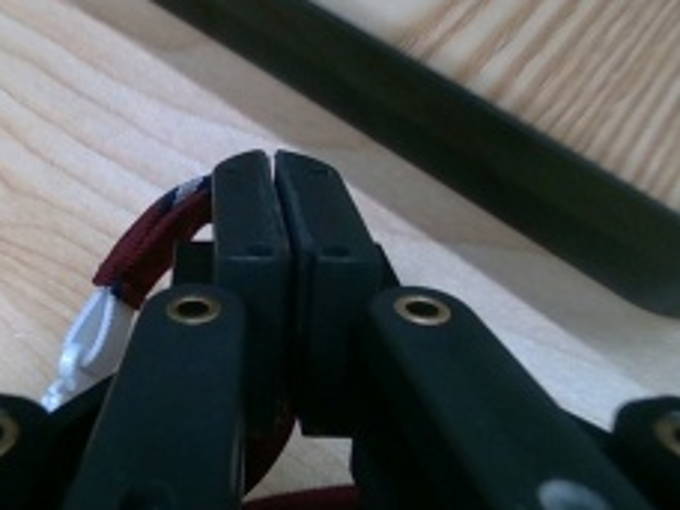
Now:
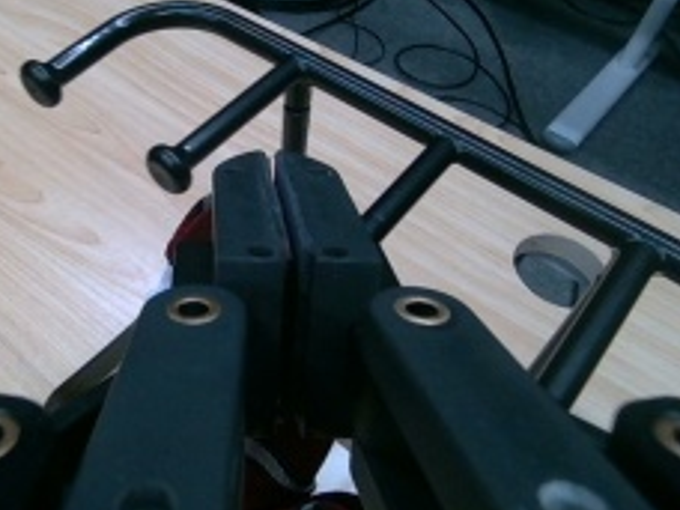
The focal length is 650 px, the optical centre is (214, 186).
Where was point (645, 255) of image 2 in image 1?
moved
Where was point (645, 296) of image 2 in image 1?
out of view
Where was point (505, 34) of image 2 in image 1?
out of view
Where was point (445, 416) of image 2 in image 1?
on the gripper
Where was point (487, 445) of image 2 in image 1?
on the gripper
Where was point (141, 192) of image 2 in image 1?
out of view
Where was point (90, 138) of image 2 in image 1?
out of view
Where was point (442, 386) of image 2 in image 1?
on the gripper
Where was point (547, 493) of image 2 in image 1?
on the gripper
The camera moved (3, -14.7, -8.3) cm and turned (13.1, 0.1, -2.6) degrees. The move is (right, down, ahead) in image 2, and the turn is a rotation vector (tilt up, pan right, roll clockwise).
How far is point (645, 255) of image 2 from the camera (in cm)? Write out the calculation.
In image 1: it moved, so can't triangulate
Estimated depth ≈ 12.6 cm
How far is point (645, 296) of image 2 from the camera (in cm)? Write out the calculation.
In image 1: out of view, so can't triangulate
Estimated depth ≈ 34.0 cm
